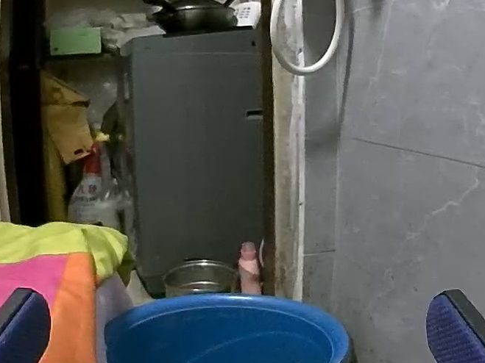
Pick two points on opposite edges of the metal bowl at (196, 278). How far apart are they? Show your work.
Actual size ≈ 23.0 cm
Edges: (163, 279), (238, 274)
Apparent size = √((238 - 163)² + (279 - 274)²) = 75 px
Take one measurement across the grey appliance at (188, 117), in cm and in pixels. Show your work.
Actual size ≈ 71.2 cm
Edges: (184, 35), (195, 260)
Apparent size = √((195 - 184)² + (260 - 35)²) = 225 px
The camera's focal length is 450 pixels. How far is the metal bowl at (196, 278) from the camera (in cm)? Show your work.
Depth = focal length · actual size / apparent size = 450 · 23.0 / 75 = 138.0 cm
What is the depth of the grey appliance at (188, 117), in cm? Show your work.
Depth = focal length · actual size / apparent size = 450 · 71.2 / 225 = 142.4 cm
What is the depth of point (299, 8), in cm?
102.9
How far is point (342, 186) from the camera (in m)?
1.081
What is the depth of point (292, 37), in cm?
104.2
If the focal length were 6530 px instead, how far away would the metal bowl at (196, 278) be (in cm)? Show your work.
Depth = focal length · actual size / apparent size = 6530 · 23.0 / 75 = 2002.5 cm
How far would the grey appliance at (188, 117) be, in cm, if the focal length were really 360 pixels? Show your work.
Depth = focal length · actual size / apparent size = 360 · 71.2 / 225 = 113.9 cm
